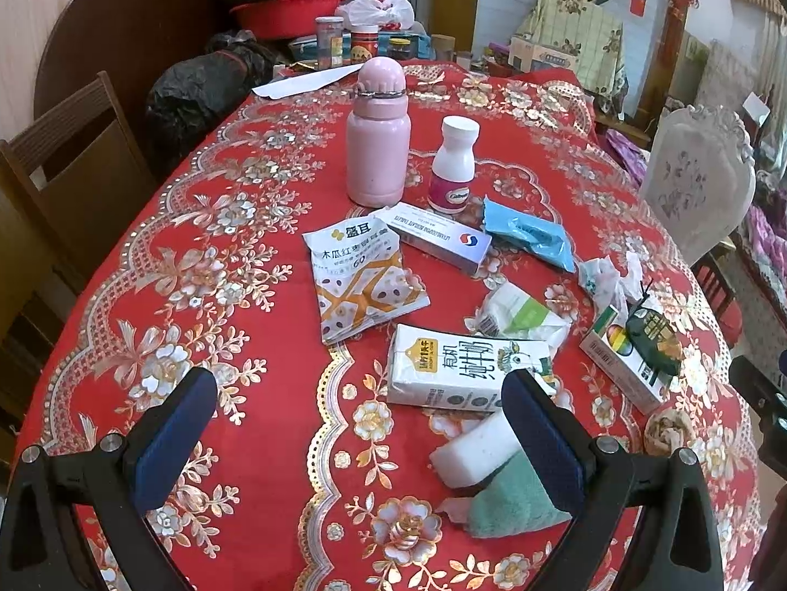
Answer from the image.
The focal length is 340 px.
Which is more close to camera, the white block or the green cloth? The green cloth.
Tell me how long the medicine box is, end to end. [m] 0.124 m.
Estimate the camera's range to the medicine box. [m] 0.339 m.
